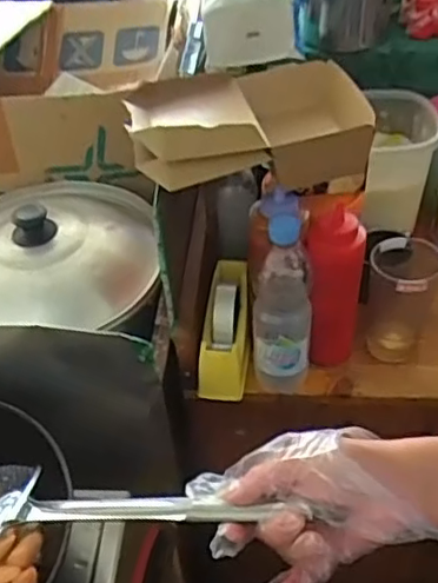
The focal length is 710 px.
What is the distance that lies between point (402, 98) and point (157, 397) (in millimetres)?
577

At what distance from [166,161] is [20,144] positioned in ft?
1.21

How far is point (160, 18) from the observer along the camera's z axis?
1253mm

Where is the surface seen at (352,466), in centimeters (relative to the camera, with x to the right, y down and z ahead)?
(8.2, 11.0, 43.4)

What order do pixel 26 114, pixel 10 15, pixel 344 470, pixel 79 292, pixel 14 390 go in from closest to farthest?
pixel 344 470, pixel 14 390, pixel 79 292, pixel 26 114, pixel 10 15

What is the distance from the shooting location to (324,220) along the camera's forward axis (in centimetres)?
79.4

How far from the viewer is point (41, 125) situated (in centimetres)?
100.6

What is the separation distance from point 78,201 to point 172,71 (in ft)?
0.73

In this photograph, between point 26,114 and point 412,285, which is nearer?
point 412,285

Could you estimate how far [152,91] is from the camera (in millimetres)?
859

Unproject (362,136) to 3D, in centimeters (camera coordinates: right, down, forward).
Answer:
(14.5, -15.6, 76.1)

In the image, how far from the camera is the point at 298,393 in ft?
2.90

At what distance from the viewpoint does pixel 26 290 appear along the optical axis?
0.85 m

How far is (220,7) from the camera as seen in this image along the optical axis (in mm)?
859

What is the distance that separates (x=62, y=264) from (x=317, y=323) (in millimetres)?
368

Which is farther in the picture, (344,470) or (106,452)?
(106,452)

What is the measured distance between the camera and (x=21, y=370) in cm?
78.3

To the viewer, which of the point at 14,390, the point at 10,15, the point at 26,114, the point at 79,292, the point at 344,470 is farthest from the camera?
the point at 10,15

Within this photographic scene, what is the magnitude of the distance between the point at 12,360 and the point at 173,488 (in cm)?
26.9

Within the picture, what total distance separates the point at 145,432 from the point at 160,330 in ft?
0.44

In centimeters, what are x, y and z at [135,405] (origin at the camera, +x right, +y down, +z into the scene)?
(-9.6, 13.2, 79.7)

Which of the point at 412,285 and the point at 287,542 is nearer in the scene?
the point at 287,542

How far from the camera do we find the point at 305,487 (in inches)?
17.92
